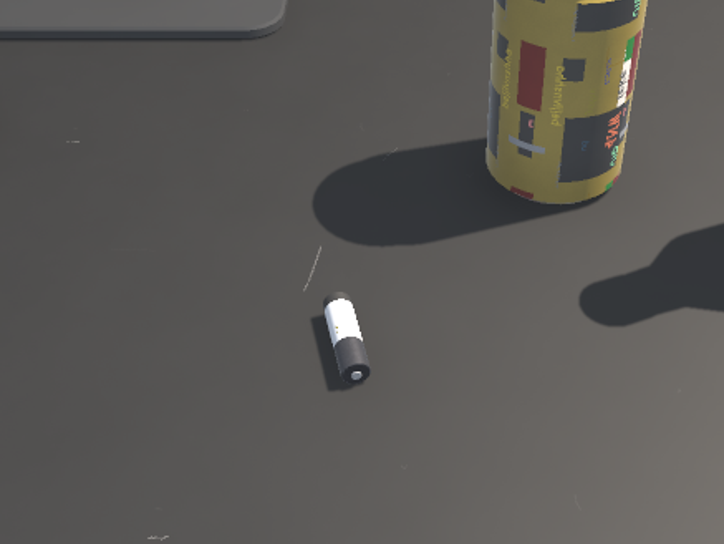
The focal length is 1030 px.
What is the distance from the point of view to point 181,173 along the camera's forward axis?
2.033 ft

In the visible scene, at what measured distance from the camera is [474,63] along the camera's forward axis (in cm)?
69.9

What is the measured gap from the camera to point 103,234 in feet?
1.907

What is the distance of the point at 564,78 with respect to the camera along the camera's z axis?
521 millimetres

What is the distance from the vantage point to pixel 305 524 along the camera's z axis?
1.439ft

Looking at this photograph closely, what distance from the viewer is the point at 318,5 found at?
2.506 ft

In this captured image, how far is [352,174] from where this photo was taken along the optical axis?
61.3 cm

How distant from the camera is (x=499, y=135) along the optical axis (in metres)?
0.572

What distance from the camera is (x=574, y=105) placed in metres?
0.531
